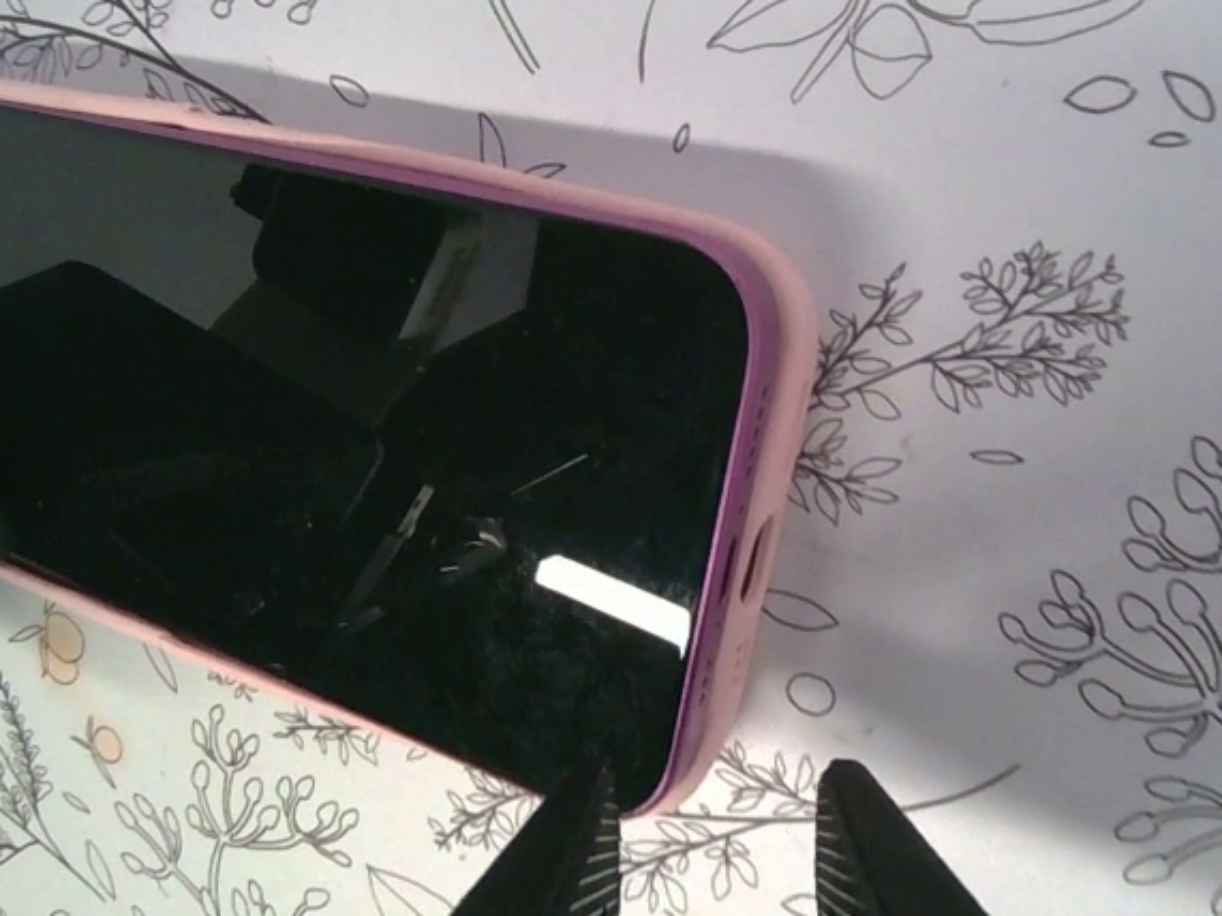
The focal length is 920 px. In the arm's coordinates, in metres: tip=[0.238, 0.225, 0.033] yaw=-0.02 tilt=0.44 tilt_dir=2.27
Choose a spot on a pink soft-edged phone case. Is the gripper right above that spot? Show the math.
Pink soft-edged phone case: at (775, 300)
Going straight down, the gripper lands at: (789, 727)
Error right in the picture ≈ 0.001 m
Error up in the picture ≈ 0.054 m
Picture right, in the arm's axes = (cos(yaw), sin(yaw)) = (cos(-0.02), sin(-0.02)) = (1.000, -0.020)
Picture up, in the arm's axes = (-sin(yaw), cos(yaw)) = (0.020, 1.000)
Move = error right * picture right + error up * picture up = 0.001 * (1.000, -0.020) + 0.054 * (0.020, 1.000) = (0.002, 0.054) m
New position = tip + move = (0.238, 0.225) + (0.002, 0.054) = (0.240, 0.279) m
Length of the move = sqrt(0.002^2 + 0.054^2) = 0.054 m
Lined up (within 0.02 m)? 0.054 >= 0.02, so no
